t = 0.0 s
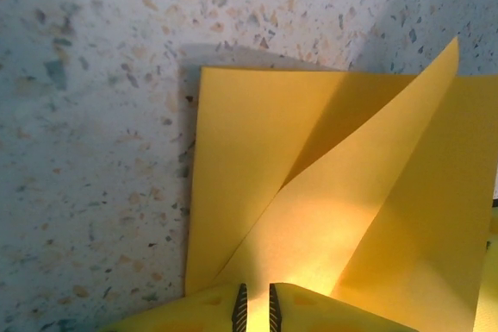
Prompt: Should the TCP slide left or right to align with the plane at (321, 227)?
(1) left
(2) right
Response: 2

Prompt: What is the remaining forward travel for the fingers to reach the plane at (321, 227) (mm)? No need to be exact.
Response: 14 mm

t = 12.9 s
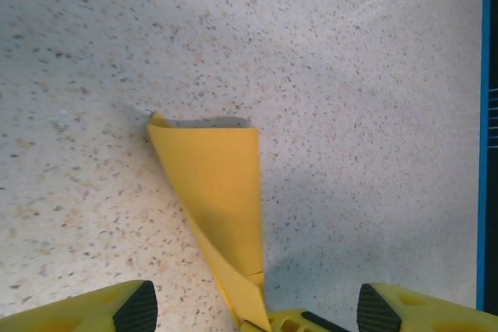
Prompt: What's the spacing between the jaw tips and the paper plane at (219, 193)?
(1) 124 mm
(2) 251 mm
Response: 1

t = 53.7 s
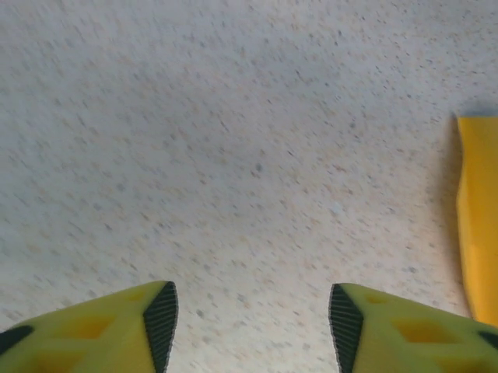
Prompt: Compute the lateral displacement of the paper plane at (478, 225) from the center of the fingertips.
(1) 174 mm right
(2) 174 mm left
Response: 1

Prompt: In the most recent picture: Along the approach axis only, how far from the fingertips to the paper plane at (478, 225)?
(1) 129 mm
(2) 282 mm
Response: 1

